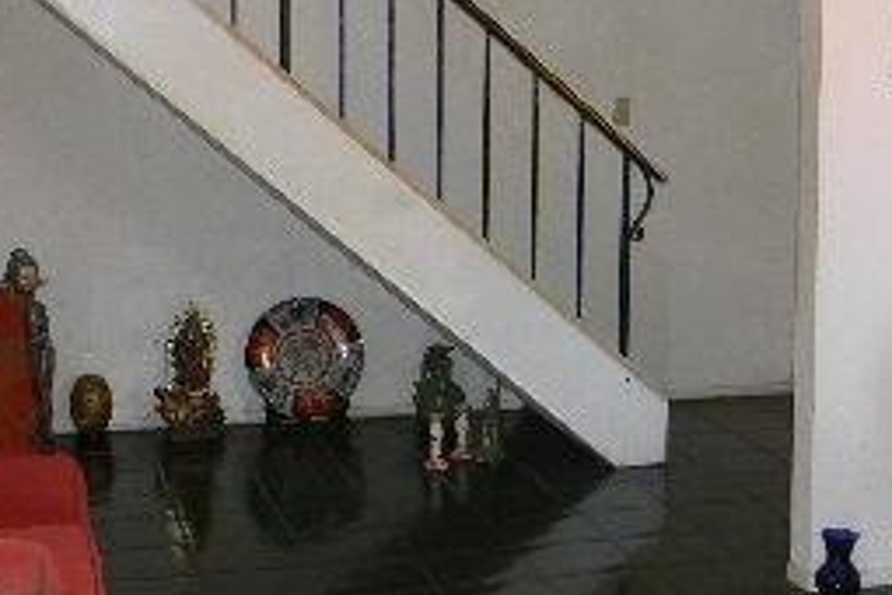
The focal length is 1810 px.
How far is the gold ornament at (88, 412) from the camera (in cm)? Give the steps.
Edge pixels: (90, 373), (90, 442)
True span ≈ 25.3 cm
Apparent span = 442 - 373 = 69 px
Depth = focal length * true span / apparent span = 1810 * 25.3 / 69 = 663.7 cm
